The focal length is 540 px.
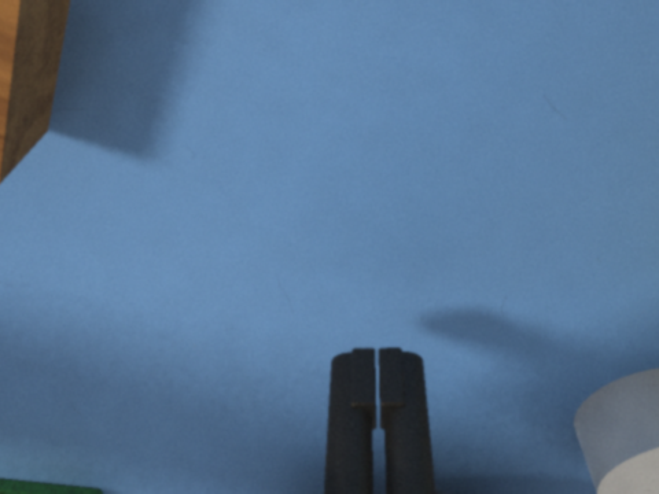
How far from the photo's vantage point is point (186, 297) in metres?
0.16

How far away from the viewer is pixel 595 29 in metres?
0.11

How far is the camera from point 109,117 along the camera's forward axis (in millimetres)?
126

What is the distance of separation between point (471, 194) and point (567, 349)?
0.243 feet

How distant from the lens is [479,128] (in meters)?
0.12

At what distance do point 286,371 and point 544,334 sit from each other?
87 mm

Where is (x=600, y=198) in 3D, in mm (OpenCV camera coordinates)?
(70, -13, 134)

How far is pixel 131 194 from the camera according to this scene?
14.0cm

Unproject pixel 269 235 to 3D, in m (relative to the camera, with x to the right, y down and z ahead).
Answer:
(-0.016, -0.003, 0.147)

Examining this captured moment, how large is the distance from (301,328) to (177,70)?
8.6cm

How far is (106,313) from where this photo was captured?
0.17m

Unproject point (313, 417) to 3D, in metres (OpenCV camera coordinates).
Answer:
(-0.006, 0.065, 0.204)

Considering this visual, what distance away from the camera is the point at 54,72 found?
117 mm

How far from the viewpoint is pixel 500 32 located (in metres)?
0.11

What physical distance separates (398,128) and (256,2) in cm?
4.1

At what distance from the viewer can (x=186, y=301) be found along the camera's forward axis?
165 mm

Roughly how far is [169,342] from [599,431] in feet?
0.49

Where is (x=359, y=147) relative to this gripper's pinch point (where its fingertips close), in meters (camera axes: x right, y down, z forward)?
(-0.006, -0.054, -0.015)

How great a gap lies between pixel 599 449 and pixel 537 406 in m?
0.02
